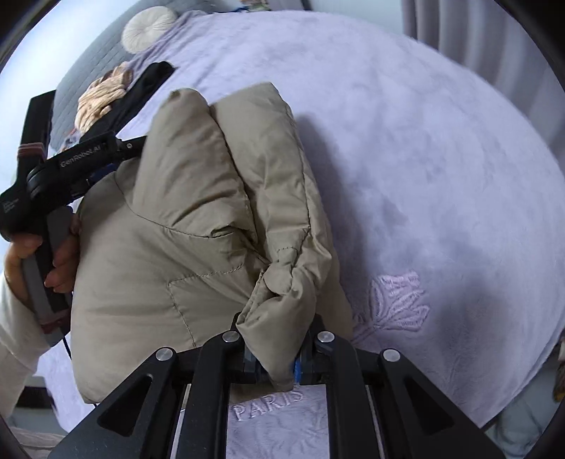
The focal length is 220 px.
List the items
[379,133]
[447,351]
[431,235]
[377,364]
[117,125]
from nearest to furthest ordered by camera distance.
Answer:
[377,364]
[447,351]
[431,235]
[379,133]
[117,125]

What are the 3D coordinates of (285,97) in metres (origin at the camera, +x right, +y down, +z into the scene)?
(0.014, -0.195, 0.248)

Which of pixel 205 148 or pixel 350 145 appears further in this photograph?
pixel 350 145

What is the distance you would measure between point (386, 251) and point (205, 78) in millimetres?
449

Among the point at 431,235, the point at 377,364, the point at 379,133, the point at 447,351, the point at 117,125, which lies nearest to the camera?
the point at 377,364

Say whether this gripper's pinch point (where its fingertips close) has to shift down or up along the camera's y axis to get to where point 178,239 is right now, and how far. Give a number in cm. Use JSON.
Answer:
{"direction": "up", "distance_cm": 3.8}

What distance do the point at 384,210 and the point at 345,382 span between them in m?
0.151

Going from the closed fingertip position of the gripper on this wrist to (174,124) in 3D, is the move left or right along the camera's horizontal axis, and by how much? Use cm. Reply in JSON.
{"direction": "left", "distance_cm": 8.5}

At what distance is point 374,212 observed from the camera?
6.71 inches

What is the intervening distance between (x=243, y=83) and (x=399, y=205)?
30.2 cm

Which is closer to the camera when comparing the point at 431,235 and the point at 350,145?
the point at 431,235

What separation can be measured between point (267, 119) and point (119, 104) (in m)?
0.806

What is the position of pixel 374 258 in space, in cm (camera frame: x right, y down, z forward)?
(7.7, 1.3, 16.0)

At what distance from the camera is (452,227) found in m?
0.140

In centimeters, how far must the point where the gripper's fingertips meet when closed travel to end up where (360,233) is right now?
9.1

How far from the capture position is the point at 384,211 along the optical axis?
167 millimetres

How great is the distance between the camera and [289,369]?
0.245 ft

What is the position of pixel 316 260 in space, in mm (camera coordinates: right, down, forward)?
(19, 8, 102)

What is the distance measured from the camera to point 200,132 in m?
0.155

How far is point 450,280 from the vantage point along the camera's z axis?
0.424 ft

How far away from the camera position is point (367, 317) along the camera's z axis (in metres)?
0.147

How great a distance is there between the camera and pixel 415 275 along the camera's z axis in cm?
14.3

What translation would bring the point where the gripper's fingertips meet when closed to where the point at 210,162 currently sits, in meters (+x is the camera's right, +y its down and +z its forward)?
(-0.049, -0.095, 0.019)

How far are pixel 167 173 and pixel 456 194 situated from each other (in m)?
0.243

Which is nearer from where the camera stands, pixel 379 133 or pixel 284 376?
pixel 284 376

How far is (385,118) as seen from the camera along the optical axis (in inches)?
7.27

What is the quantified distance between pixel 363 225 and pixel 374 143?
0.288 ft
